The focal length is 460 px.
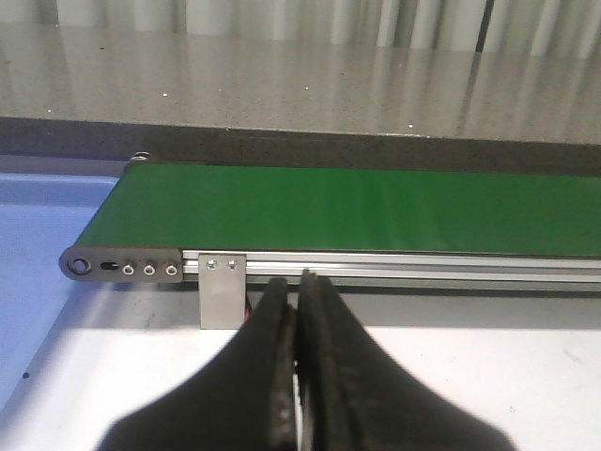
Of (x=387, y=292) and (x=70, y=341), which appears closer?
(x=70, y=341)

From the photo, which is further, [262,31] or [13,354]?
[262,31]

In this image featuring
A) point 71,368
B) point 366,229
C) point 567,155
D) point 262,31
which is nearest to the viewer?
point 71,368

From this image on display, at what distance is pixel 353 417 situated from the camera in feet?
0.21

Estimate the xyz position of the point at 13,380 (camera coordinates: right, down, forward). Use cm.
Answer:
(-17.0, 10.4, 27.4)

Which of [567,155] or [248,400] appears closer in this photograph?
[248,400]

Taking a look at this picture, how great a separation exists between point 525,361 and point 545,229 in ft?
0.35

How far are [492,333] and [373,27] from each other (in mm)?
879

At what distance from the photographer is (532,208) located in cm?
41.1

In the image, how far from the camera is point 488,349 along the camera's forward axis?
35.4 centimetres

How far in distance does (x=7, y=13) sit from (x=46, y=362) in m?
0.99

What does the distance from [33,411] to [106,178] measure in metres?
0.27

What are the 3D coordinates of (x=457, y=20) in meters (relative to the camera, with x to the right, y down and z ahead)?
(0.365, -0.430, 1.082)

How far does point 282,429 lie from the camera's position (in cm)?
6.4

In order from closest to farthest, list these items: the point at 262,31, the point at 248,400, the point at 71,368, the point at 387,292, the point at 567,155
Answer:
the point at 248,400 → the point at 71,368 → the point at 387,292 → the point at 567,155 → the point at 262,31

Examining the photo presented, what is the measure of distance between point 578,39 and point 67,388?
1.26 metres

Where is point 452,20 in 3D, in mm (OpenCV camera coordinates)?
(354, -432, 1088)

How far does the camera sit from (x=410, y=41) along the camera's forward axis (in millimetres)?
1103

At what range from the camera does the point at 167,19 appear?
1052 millimetres

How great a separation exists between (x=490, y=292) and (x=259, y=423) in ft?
1.31

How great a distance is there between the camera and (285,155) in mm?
504

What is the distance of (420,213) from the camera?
391 millimetres

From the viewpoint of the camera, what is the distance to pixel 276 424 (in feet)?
0.20
